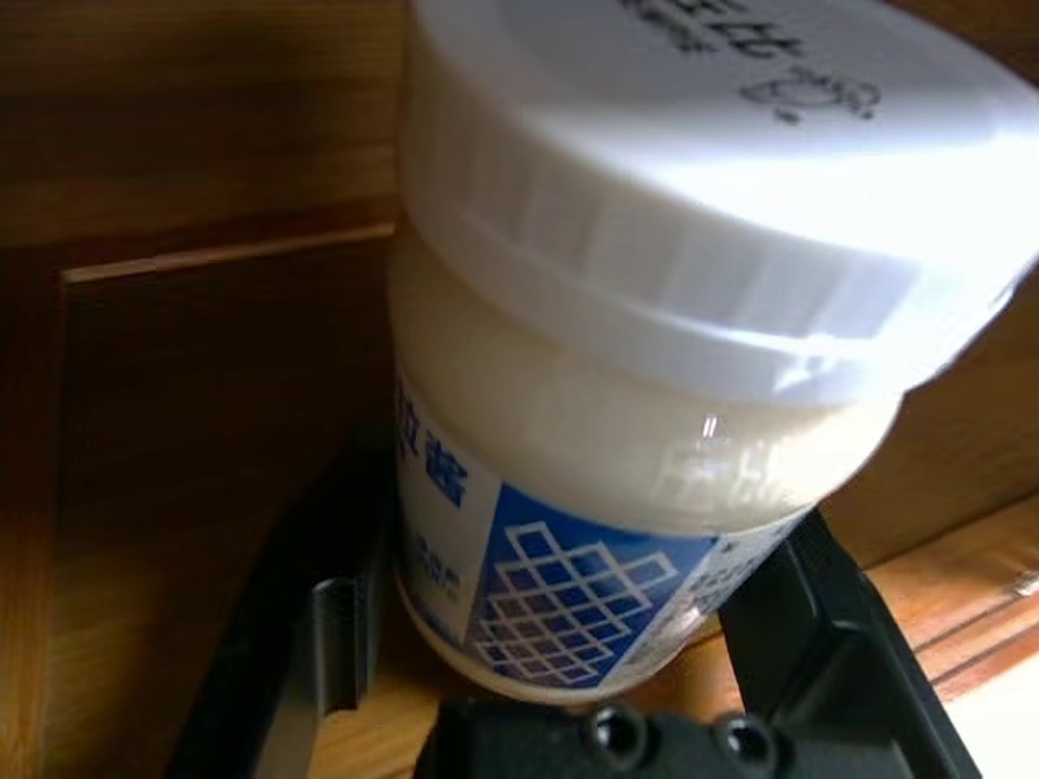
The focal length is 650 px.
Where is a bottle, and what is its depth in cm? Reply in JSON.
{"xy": [708, 226], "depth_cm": 4.3}
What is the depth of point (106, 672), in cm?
8.9
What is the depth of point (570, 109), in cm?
4.5
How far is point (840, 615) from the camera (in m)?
0.070
